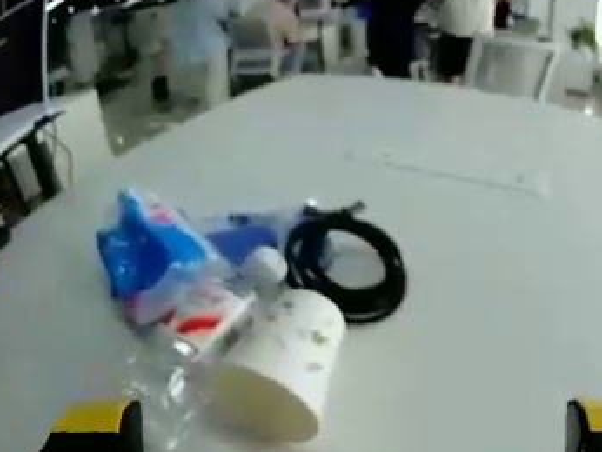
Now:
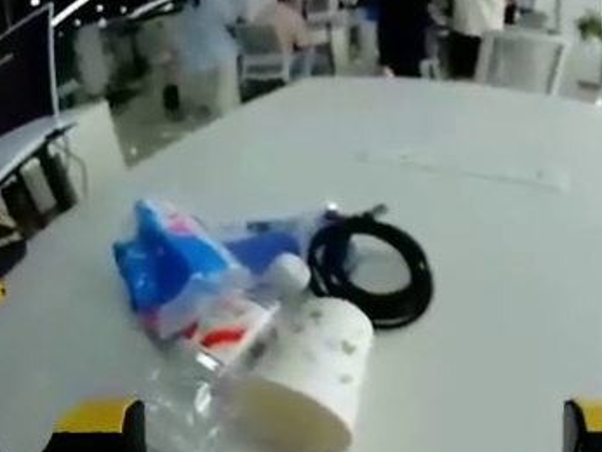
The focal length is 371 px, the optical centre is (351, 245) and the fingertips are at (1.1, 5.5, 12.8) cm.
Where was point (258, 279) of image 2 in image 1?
[236, 269]
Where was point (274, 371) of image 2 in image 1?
[246, 357]
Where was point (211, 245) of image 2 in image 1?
[191, 236]
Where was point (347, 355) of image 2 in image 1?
[317, 345]
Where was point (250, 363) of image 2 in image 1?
[223, 350]
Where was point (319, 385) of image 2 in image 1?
[289, 372]
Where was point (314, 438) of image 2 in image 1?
[283, 425]
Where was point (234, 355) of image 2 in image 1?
[208, 342]
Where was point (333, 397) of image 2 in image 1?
[302, 384]
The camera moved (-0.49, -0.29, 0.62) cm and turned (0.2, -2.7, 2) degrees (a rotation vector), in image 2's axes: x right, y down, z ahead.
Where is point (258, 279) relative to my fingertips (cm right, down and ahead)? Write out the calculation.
In image 1: (236, 269)
Lens distortion: small
Without the rotation = (236, 269) rotated by (-0.2, 2.7, -2) degrees = (256, 274)
Parallax in y = 274 - 279 = -5 px, too small to triangulate
Depth ≈ 30.8 cm
Right of the camera ≈ -7.9 cm
Down from the camera ≈ 2.9 cm
From the fingertips = (right, down, depth) - fingertips = (-7.9, 2.9, 30.8) - (1.1, 5.5, 12.8) = (-9.0, -2.6, 18.0) cm
Between the fingers? no
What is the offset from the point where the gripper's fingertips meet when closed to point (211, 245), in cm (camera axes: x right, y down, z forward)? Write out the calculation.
In image 1: (191, 236)
Lens distortion: small
Without the rotation = (191, 236) rotated by (-0.2, 2.7, -2) degrees = (211, 243)
Parallax in y = 243 - 245 = -2 px, too small to triangulate
Depth ≈ 30.9 cm
Right of the camera ≈ -12.3 cm
Down from the camera ≈ 0.0 cm
From the fingertips = (right, down, depth) - fingertips = (-12.3, 0.0, 30.9) - (1.1, 5.5, 12.8) = (-13.4, -5.5, 18.1) cm
Between the fingers? no
